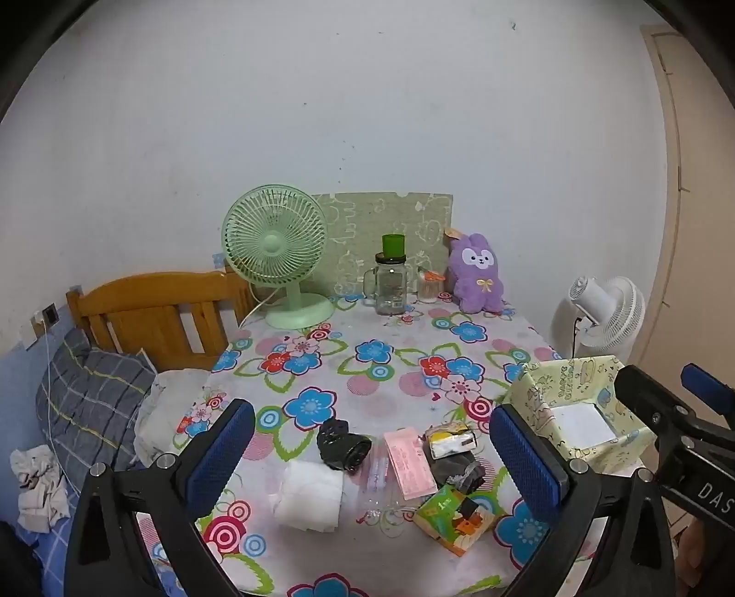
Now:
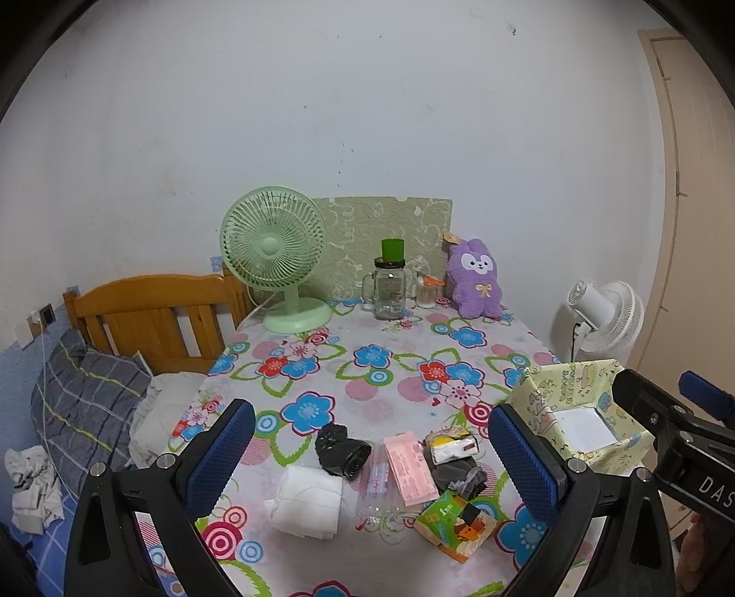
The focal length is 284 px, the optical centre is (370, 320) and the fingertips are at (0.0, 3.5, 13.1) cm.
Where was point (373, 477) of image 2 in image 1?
[373, 471]
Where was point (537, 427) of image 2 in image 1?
[534, 423]
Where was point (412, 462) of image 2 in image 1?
[411, 457]
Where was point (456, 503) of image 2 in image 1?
[455, 497]
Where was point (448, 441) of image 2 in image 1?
[446, 436]
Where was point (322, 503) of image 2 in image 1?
[323, 497]
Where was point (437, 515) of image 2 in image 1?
[435, 509]
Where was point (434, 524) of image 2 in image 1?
[433, 517]
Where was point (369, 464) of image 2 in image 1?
[369, 458]
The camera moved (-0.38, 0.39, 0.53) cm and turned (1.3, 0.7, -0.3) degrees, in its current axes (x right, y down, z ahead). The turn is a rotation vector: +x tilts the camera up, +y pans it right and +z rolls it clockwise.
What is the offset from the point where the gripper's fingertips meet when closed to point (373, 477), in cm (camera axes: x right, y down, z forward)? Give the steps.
In image 1: (373, 471)
Lens distortion: too large to triangulate
Estimated depth: about 28.6 cm
Right of the camera: about 0.4 cm
Down from the camera: about 17.7 cm
From the fingertips = (right, down, depth) - fingertips = (0.4, 17.7, 28.6) - (0.0, 3.5, 13.1) = (0.4, 14.2, 15.5) cm
Would closing now pinch that exact spot? no
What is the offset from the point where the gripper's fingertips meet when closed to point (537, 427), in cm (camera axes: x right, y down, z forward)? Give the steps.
In image 1: (534, 423)
Lens distortion: too large to triangulate
Estimated depth: about 26.4 cm
Right of the camera: about 18.9 cm
Down from the camera: about 12.0 cm
From the fingertips = (right, down, depth) - fingertips = (18.9, 12.0, 26.4) - (0.0, 3.5, 13.1) = (18.9, 8.5, 13.3) cm
Would closing now pinch that exact spot? no
